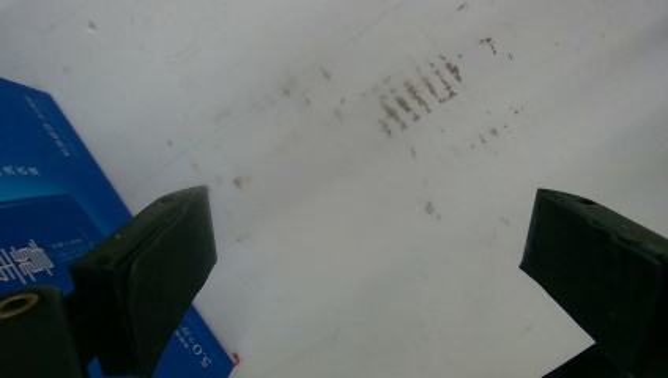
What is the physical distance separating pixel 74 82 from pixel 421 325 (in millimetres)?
313

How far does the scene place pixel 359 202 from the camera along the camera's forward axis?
0.253 metres

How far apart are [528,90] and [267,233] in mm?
222

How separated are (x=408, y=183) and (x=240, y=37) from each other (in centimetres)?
16.4

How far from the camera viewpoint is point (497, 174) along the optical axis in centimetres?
25.5

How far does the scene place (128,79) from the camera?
247 millimetres

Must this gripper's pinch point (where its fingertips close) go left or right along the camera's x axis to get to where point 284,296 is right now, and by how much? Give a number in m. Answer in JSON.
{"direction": "left", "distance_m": 0.047}

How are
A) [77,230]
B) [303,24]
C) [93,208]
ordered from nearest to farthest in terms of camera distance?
[77,230] → [93,208] → [303,24]

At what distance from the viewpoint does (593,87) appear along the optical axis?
25.4 cm

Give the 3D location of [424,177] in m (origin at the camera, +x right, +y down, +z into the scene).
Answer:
(0.068, -0.008, 0.254)

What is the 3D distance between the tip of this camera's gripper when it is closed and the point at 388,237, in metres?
0.149

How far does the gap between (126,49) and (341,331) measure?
26.1 centimetres

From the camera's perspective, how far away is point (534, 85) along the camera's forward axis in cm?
25.3

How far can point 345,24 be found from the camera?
24.9 centimetres

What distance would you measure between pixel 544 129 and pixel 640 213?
99 mm

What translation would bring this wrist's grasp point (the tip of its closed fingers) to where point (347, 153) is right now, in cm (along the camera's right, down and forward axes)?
(0.0, -3.2, 13.9)

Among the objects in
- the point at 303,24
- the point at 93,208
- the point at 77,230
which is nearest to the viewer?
the point at 77,230

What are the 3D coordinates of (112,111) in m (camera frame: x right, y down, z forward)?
(-0.161, -0.057, 0.248)

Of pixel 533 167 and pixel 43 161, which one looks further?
pixel 533 167

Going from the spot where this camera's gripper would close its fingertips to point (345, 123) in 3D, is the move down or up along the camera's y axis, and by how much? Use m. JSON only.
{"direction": "up", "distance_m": 0.054}

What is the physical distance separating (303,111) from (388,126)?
0.064 metres

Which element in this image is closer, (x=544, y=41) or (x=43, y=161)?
(x=43, y=161)

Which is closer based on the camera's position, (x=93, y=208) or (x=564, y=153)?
(x=93, y=208)

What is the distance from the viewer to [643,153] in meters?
0.257

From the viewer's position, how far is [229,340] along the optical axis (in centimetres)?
25.4

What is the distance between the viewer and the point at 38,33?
0.804 feet

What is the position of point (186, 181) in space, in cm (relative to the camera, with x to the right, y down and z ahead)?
(-10.7, -0.5, 25.1)
